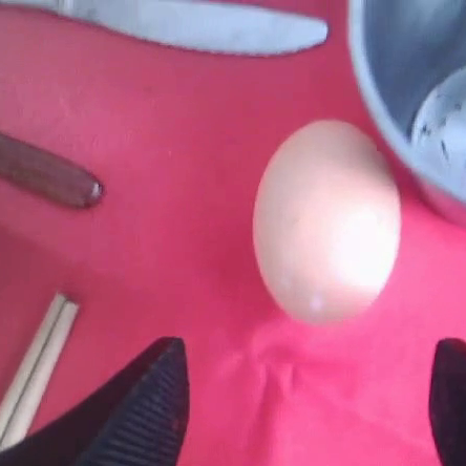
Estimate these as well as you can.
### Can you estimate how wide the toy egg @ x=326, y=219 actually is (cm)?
About 4.1 centimetres.

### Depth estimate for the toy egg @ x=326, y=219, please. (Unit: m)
About 0.133 metres from the camera.

